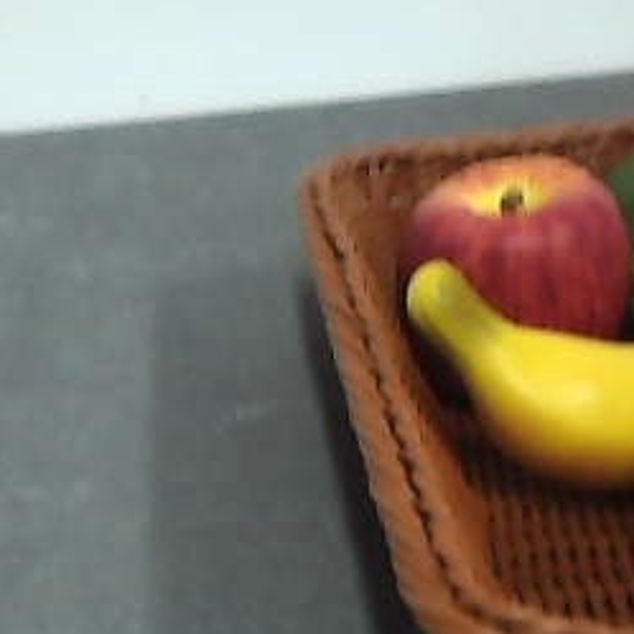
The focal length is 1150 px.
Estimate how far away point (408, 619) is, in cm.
30.6
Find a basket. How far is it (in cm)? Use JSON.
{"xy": [525, 571], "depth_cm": 30.4}
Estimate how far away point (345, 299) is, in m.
0.335
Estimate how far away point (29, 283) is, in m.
0.510
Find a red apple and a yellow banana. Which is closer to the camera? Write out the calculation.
Red apple: at (525, 225), depth ≈ 33.0 cm
Yellow banana: at (604, 416), depth ≈ 29.4 cm
Compare the depths: 29.4 < 33.0
Closer to the camera: yellow banana
